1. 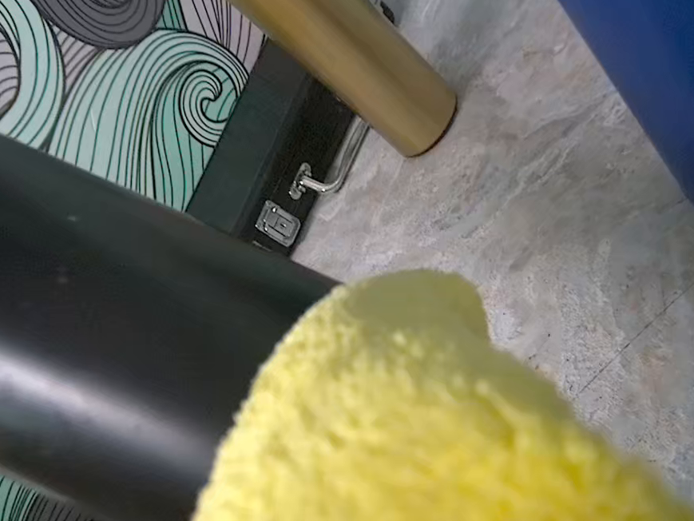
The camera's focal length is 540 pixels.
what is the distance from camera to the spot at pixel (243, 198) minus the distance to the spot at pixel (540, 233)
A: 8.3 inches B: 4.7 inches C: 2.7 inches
A
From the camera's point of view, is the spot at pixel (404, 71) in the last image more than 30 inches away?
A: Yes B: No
B
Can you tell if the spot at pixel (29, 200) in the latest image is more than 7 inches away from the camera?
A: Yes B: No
B
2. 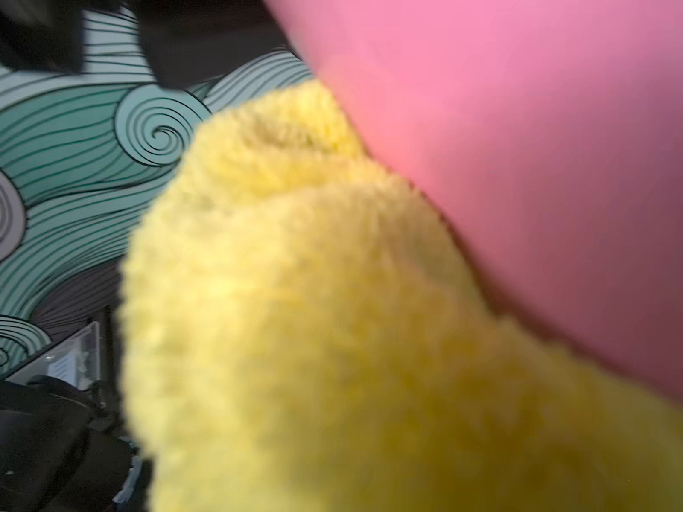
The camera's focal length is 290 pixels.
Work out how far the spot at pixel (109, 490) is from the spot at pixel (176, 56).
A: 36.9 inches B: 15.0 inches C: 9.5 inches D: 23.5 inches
B
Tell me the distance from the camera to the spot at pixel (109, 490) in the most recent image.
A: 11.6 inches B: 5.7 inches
A
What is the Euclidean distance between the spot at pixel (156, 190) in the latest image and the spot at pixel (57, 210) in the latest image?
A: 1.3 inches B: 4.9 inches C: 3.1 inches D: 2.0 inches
B
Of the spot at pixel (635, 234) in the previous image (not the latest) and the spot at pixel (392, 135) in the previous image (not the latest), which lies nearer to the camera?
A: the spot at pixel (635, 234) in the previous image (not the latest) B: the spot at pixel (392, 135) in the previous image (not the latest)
A
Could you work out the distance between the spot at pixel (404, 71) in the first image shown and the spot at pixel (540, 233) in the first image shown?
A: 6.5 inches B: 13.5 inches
A
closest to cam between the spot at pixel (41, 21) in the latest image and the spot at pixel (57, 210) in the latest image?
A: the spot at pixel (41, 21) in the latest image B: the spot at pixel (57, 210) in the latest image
A
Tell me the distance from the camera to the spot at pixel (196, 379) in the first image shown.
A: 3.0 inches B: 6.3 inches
A
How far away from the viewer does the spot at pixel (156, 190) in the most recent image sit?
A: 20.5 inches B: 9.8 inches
A
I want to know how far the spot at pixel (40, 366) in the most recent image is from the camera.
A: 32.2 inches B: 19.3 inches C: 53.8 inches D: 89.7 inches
B
